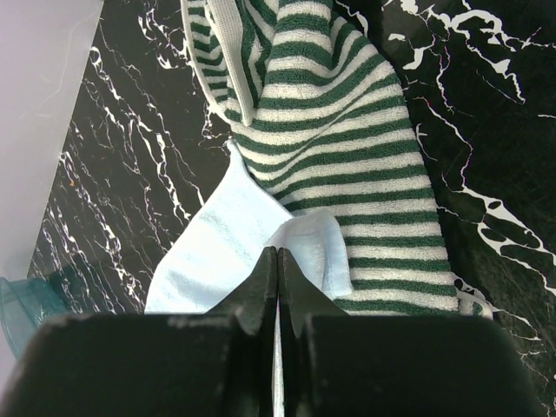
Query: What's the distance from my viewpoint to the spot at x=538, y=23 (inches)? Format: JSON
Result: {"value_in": 7.2}
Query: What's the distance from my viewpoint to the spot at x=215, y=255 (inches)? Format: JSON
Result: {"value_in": 14.3}
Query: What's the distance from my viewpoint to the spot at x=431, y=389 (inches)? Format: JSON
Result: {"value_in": 1.2}
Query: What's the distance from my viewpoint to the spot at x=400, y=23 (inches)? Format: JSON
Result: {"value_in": 8.8}
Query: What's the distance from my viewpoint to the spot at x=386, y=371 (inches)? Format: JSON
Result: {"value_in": 1.2}
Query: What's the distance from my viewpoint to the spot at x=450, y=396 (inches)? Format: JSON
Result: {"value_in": 1.1}
